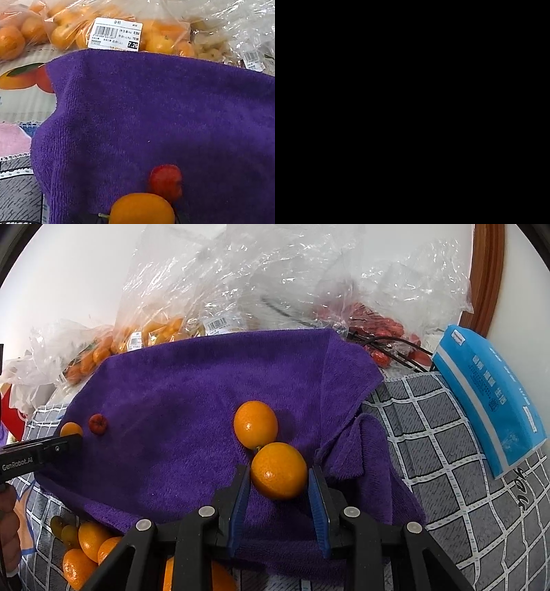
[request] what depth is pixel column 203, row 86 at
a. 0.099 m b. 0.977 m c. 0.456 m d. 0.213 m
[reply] d
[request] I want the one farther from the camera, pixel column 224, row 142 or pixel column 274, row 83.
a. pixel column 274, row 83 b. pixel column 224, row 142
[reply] a
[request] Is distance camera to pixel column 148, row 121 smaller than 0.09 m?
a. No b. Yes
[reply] a
